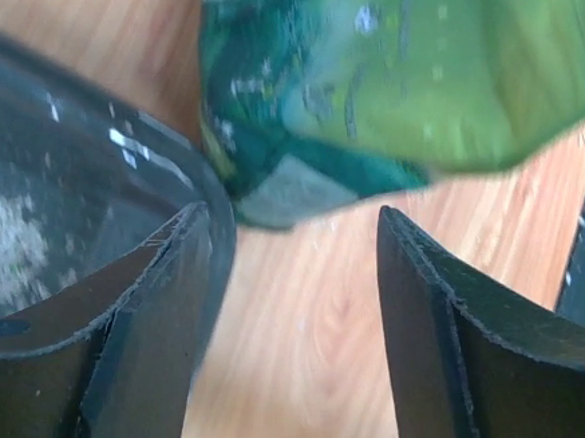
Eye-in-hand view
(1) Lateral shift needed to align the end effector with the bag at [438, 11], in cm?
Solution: right: 5 cm
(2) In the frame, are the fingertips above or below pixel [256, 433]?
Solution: above
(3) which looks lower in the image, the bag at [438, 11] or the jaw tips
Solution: the jaw tips
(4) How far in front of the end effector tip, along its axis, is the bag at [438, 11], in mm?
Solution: 88 mm
